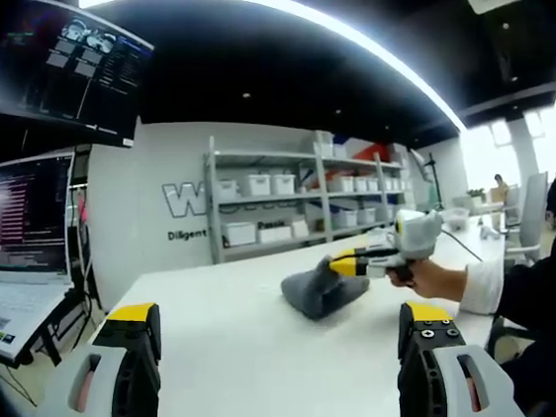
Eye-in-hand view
Query: In this image, is the white table at column 243, row 382 over 0.4 m away from the camera? Return a boolean.
Result: false
Query: Guess how far the grey towel at column 318, row 291 is from the lens. Give it in m. Just the number.
Result: 0.4
Query: Between the white table at column 243, row 382 and the grey towel at column 318, row 291, how far is it, in m? Just the number.
Result: 0.2
